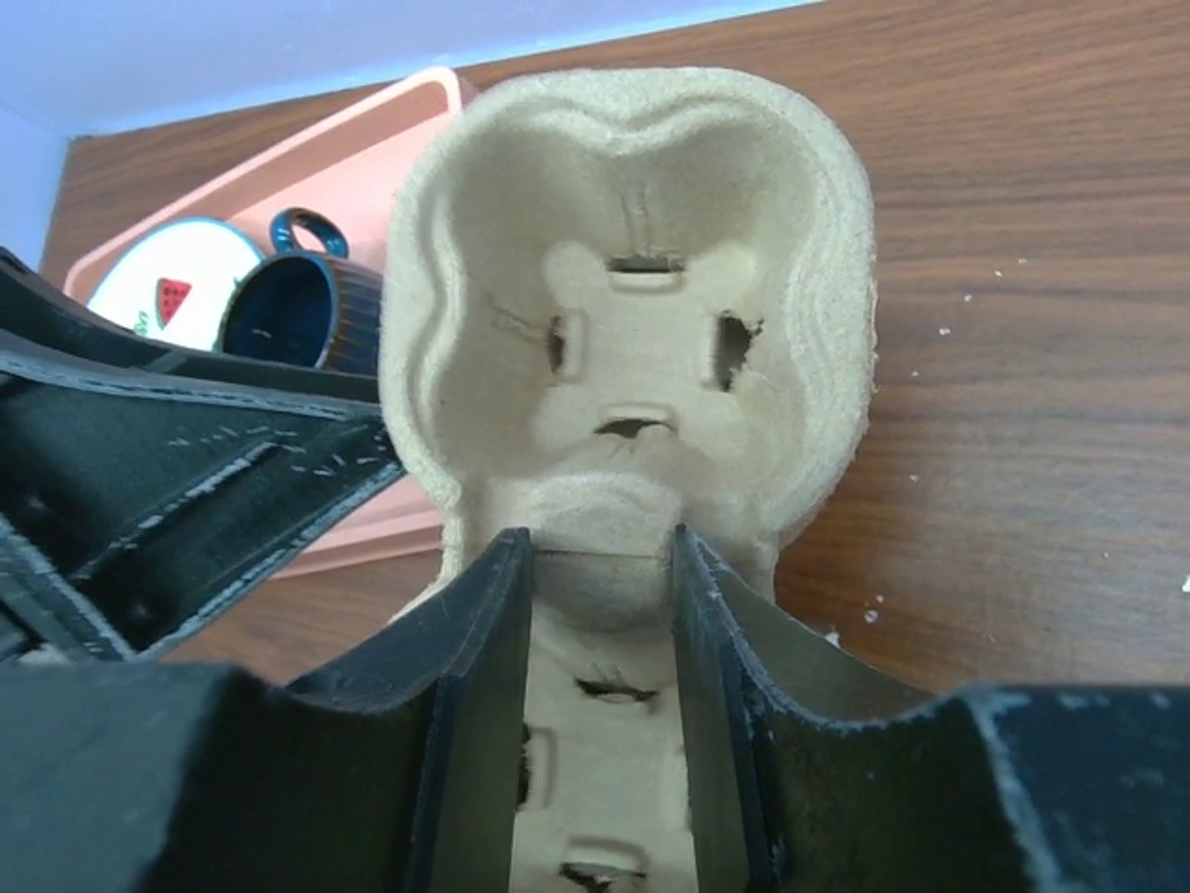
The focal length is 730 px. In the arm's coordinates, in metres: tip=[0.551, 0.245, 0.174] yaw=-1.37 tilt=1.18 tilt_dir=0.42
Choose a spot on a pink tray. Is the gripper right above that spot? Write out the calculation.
Pink tray: at (341, 168)
Spot straight below the gripper: (603, 546)
Error right in the picture ≈ -0.225 m
Error up in the picture ≈ 0.237 m
Picture right, in the arm's axes = (cos(yaw), sin(yaw)) = (cos(-1.37), sin(-1.37)) = (0.199, -0.980)
Picture up, in the arm's axes = (-sin(yaw), cos(yaw)) = (0.980, 0.199)
Move = error right × picture right + error up × picture up = -0.225 × (0.199, -0.980) + 0.237 × (0.980, 0.199) = (0.187, 0.268) m
Goal = tip + move = (0.551, 0.245) + (0.187, 0.268) = (0.738, 0.513) m
Length of the move = √(0.187² + 0.268²) = 0.327 m
Lined up (within 0.02 m)? 0.327 ≥ 0.02, so no
